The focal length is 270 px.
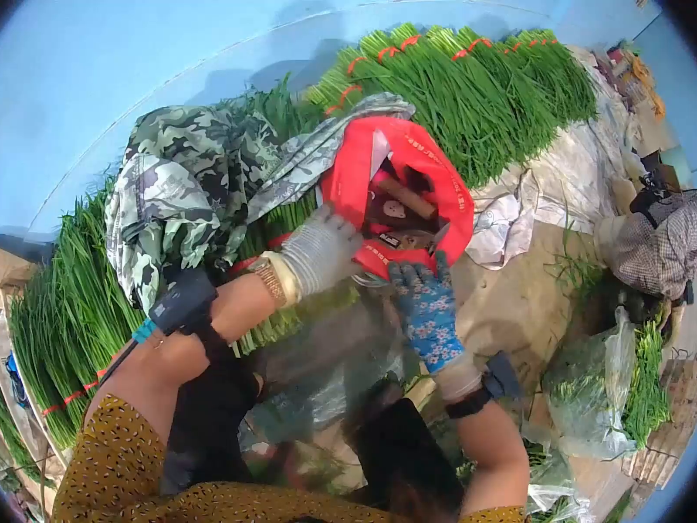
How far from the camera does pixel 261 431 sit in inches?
24.31

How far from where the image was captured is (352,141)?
1.336 ft

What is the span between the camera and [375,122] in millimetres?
398

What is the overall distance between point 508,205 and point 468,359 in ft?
2.113

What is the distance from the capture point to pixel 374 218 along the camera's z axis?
494 mm

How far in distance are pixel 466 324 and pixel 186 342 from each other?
71.8cm

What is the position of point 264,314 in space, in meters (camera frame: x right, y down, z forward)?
(-0.096, 0.061, 0.292)

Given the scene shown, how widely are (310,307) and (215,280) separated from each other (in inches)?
13.85

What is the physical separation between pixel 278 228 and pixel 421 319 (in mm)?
259

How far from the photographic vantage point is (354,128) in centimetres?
39.9

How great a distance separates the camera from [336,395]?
0.660m

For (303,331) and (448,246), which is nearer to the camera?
(448,246)

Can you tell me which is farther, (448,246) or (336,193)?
(336,193)

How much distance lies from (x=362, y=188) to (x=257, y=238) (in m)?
0.189

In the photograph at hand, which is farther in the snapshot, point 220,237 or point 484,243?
point 484,243

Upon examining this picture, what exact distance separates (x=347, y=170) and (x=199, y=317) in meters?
0.312

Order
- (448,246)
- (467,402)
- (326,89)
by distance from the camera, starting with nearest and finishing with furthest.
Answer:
(467,402) < (448,246) < (326,89)

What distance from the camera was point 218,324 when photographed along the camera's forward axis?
24.9 cm

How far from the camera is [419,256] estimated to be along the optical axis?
40.3cm

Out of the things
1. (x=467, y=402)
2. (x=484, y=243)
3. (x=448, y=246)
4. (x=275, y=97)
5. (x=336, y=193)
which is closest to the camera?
(x=467, y=402)

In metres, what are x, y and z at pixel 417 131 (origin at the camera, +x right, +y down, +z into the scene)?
(0.118, -0.222, 0.409)

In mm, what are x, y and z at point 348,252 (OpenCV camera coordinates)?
(0, -12, 360)

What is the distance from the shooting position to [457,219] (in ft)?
1.322
